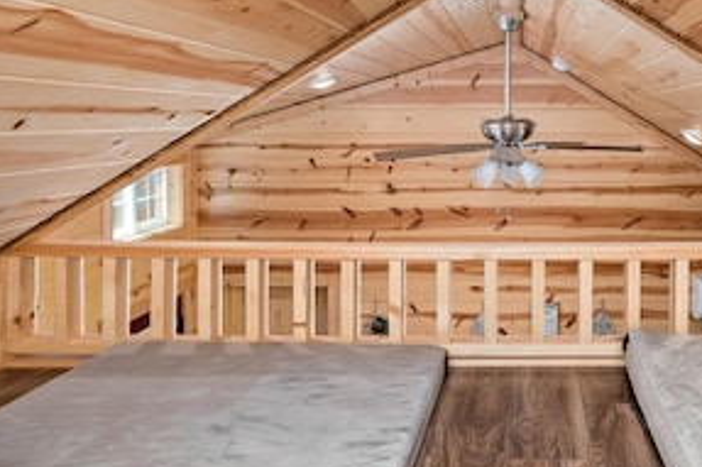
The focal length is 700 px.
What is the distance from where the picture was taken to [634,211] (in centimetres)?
552

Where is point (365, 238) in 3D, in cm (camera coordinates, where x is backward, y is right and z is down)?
(-604, 16, 2)

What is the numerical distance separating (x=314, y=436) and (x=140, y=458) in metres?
0.44

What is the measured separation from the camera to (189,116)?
2770 mm

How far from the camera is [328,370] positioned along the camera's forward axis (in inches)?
106

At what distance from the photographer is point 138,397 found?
8.56 ft

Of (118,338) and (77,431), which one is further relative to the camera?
(118,338)

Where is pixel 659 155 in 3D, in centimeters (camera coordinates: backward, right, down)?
(-531, 249, -62)

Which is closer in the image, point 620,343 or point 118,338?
point 620,343

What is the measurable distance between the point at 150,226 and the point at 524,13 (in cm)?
346

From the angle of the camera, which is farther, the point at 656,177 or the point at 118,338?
the point at 656,177

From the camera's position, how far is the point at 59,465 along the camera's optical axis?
7.08ft

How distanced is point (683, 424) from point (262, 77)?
6.12 feet

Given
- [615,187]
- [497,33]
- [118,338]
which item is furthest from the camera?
[615,187]

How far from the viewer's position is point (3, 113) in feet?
6.38

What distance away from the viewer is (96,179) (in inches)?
119

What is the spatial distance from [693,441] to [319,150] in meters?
4.53

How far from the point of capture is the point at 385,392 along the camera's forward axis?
2.45m

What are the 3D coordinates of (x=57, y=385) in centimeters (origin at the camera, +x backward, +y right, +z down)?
(-279, -94, 49)

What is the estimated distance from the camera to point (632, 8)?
2236mm

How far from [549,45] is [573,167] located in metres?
1.40

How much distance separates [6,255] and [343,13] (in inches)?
70.8

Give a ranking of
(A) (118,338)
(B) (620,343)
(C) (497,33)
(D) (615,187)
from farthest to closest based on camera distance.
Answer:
(D) (615,187) > (C) (497,33) > (A) (118,338) > (B) (620,343)
